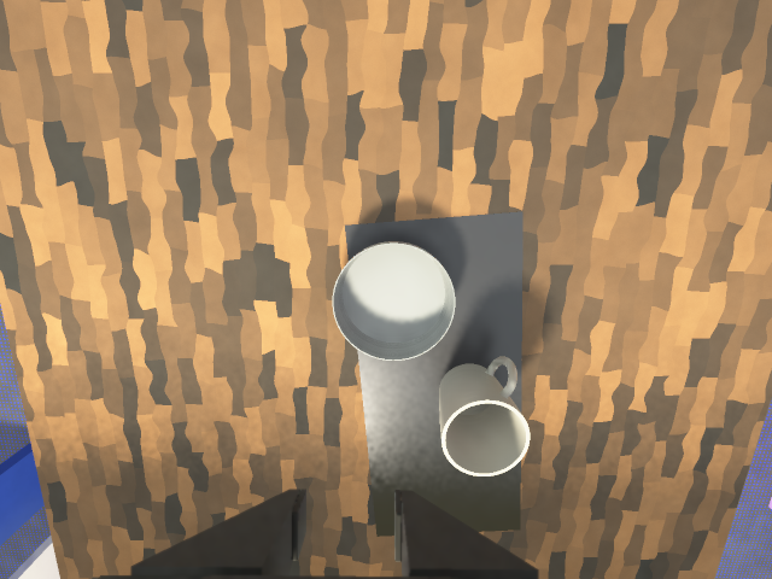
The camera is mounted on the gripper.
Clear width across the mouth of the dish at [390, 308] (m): 0.141
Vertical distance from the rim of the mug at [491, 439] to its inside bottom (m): 0.105
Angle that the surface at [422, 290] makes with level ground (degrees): 0
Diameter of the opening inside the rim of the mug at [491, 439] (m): 0.088
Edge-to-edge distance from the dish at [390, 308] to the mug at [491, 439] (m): 0.053
